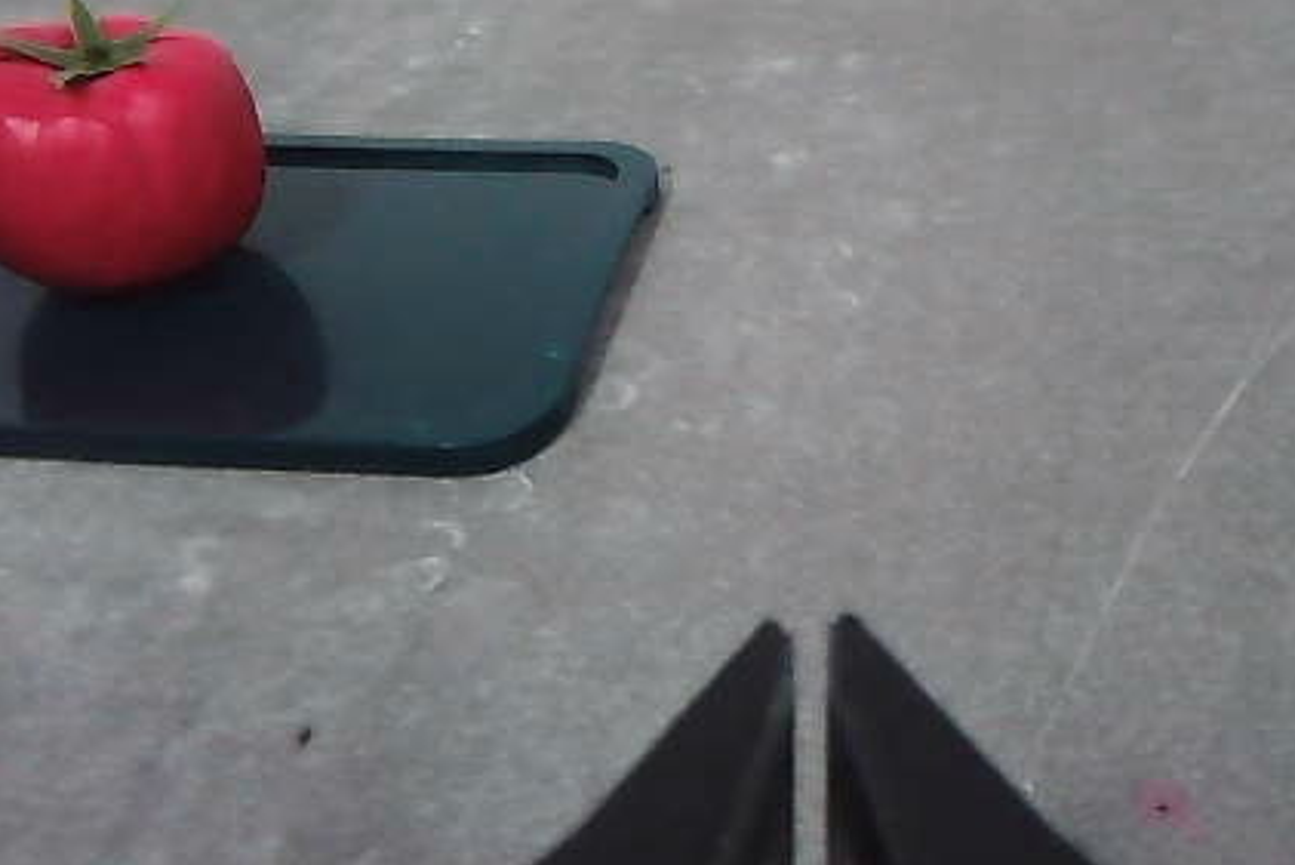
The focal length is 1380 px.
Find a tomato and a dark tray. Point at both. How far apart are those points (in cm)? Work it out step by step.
Tomato: at (96, 143), depth: about 35.2 cm
Dark tray: at (404, 318), depth: about 37.5 cm
Difference in the image plane: about 8.3 cm
Depth difference = 37.5 - 35.2 = 2.3 cm
Total distance = sqrt(difference in the image plane^2 + depth difference^2) = sqrt(8.3^2 + 2.3^2) = 8.6 cm
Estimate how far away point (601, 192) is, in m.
0.433
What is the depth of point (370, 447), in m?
0.325
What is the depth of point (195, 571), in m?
0.300
